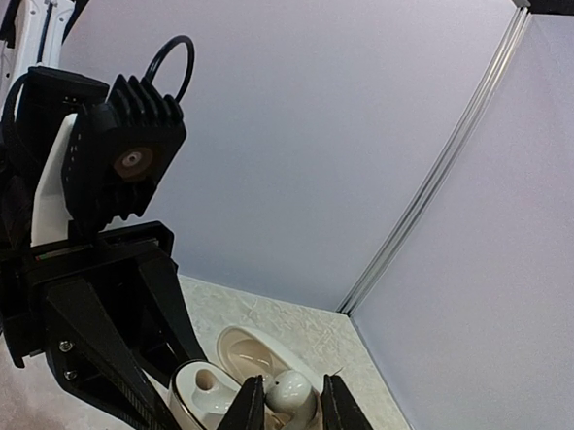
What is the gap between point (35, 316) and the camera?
107mm

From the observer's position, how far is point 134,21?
0.459 metres

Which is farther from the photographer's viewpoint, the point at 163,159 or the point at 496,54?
the point at 496,54

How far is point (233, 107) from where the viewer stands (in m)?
0.576

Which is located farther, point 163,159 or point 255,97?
point 255,97

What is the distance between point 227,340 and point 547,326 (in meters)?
0.549

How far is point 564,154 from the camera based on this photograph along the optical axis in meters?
0.460

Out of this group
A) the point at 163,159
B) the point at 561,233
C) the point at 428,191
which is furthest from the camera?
the point at 428,191

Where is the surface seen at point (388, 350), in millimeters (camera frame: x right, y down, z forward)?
(233, 314, 698)

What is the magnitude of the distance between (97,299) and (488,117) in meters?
0.807

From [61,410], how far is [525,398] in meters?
0.665

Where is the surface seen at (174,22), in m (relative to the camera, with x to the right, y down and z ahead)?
(-0.193, -0.329, 0.479)

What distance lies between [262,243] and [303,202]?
127 millimetres

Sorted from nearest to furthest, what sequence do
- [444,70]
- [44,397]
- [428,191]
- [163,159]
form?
[163,159]
[44,397]
[444,70]
[428,191]

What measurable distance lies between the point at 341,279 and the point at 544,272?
0.496m

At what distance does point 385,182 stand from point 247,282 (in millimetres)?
394

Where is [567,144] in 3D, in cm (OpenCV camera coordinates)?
(52.6, -13.6, 45.6)

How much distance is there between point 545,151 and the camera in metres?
0.501

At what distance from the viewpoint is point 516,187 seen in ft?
1.787

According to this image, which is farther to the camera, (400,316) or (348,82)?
(400,316)

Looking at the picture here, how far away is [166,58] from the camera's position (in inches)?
19.79

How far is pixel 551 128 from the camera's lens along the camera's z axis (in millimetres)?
495

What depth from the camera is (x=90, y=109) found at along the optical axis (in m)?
0.082
